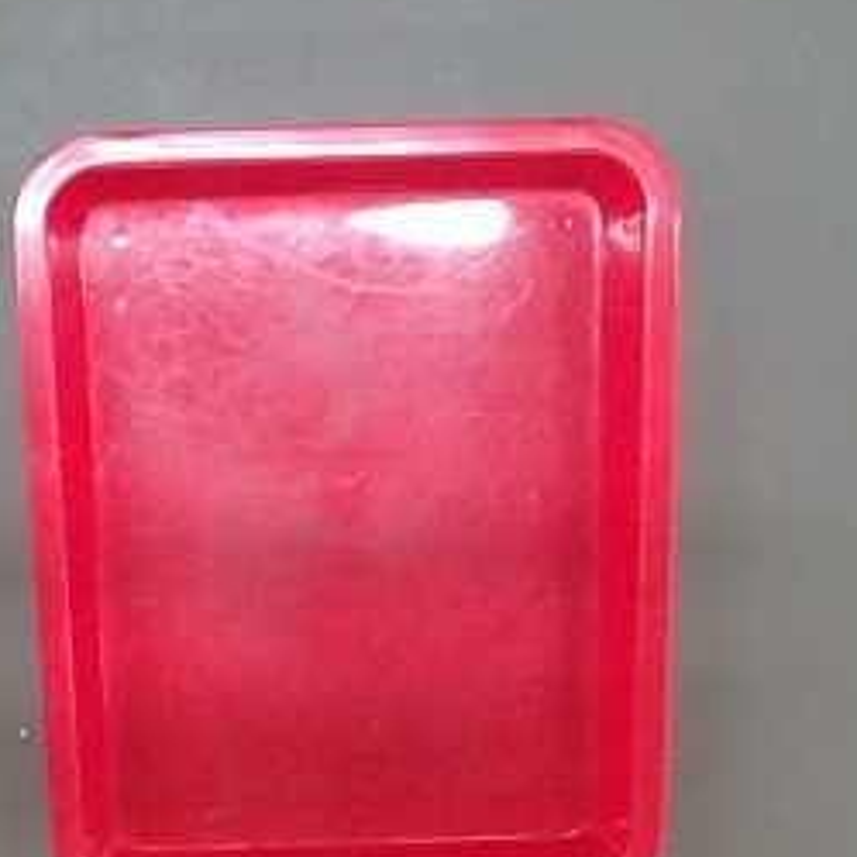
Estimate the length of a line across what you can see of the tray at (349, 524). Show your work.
Real size ≈ 26.6 cm
Edge pixels: (32, 535), (671, 512)
Size in pixels = sqrt((671 - 32)^2 + (535 - 512)^2) = 639 px
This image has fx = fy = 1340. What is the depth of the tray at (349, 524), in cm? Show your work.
Distance from the camera = focal length * real size / size in pixels = 1340 * 26.6 / 639 = 55.8 cm
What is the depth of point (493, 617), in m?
0.586
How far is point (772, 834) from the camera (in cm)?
60.4
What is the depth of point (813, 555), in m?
0.581
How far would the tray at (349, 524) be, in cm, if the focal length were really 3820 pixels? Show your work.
Distance from the camera = focal length * real size / size in pixels = 3820 * 26.6 / 639 = 159.0 cm
